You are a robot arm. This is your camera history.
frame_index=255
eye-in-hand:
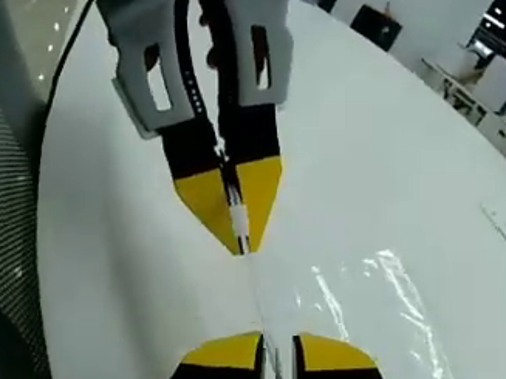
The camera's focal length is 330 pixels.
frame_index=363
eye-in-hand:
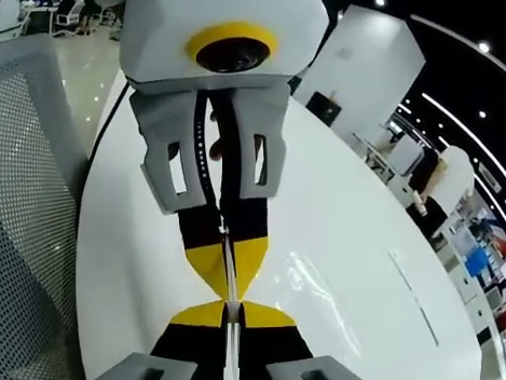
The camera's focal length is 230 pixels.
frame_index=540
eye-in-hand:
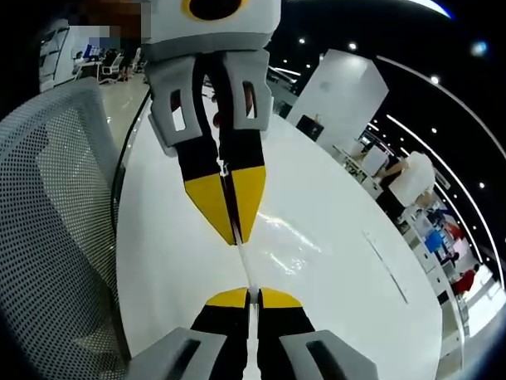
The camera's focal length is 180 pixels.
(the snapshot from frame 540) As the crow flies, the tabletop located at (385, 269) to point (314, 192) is 11.6in.
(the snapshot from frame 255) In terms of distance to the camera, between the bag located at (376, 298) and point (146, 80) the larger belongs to the bag located at (376, 298).
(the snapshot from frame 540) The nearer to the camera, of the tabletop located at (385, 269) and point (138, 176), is point (138, 176).
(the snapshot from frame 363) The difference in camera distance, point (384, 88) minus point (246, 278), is 63.3in.
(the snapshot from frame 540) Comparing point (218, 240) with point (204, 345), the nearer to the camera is point (204, 345).
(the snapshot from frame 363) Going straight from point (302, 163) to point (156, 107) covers 16.6in.
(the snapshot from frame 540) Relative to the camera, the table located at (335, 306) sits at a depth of 7.7in.
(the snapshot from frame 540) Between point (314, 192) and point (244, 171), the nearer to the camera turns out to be point (244, 171).
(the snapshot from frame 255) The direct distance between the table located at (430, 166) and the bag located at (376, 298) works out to 10.9in.
